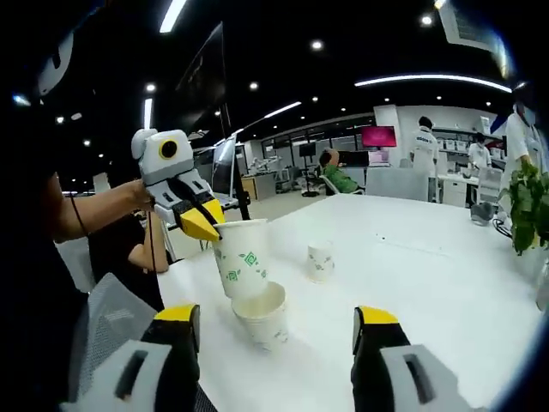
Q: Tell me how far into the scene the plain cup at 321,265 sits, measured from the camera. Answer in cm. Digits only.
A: 37.2
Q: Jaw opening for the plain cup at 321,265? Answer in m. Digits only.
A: 0.057
